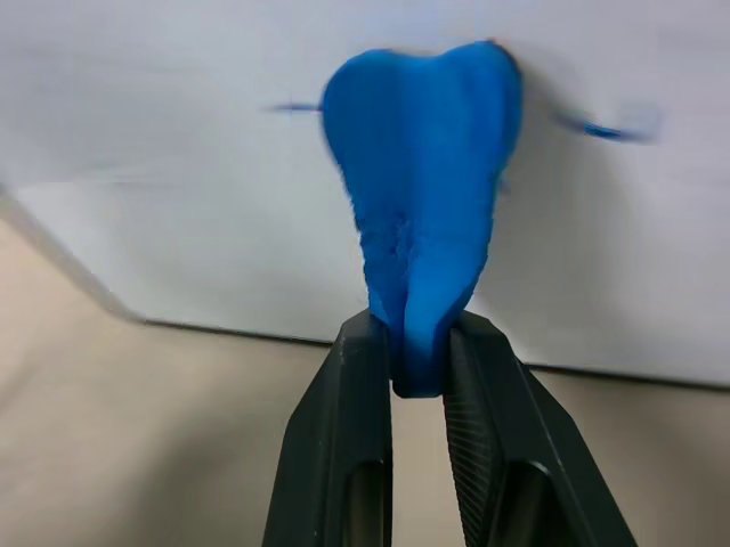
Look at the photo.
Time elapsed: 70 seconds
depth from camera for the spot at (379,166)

Approximately 0.083 m.

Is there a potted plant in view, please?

No, there is no potted plant in view.

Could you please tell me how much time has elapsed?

70 seconds

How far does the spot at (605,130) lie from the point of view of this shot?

Approximately 0.085 m.

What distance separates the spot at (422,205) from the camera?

Approximately 0.083 m.

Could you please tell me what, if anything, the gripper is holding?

The gripper is holding a soft-looking bright blue object.

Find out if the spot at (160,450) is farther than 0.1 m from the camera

Yes.

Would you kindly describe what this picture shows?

Two dark gripper fingers pinch a soft-looking blue object in front of a white surface with blue marks, with a blurry beige surface below.

